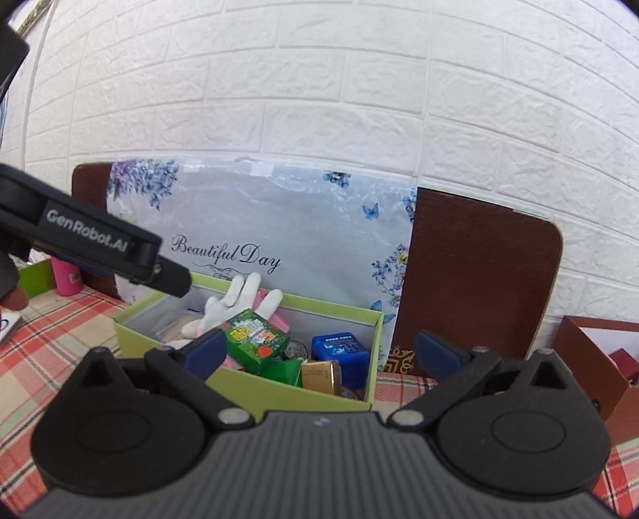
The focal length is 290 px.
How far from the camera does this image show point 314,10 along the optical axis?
29.5 centimetres

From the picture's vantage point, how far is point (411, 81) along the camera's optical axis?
0.302m

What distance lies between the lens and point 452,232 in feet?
1.051

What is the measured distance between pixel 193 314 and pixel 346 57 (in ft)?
1.277

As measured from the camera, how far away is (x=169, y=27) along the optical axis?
33.4 centimetres

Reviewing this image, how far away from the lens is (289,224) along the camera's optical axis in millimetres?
358

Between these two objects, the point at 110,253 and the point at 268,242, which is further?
the point at 268,242

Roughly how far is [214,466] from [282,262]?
1.099 ft

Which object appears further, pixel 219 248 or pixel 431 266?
pixel 219 248

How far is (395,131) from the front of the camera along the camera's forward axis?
0.325m

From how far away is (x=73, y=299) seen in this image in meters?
0.425

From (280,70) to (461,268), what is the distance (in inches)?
13.30

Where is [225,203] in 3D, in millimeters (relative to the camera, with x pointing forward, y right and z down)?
(368, -123, -71)

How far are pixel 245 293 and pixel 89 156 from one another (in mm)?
448

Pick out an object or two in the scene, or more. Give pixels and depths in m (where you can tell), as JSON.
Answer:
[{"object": "pink bottle", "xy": [66, 276], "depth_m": 0.432}, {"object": "green printed carton", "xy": [258, 339], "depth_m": 0.295}, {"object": "brown open box", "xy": [594, 359]}, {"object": "blue box", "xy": [339, 351], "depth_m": 0.320}, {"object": "light green open box", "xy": [280, 389], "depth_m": 0.221}, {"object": "gold carton", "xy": [320, 373], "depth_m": 0.256}]

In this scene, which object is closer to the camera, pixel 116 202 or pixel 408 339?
pixel 408 339

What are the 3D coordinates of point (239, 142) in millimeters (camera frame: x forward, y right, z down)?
(368, -109, -155)

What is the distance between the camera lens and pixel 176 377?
0.228ft
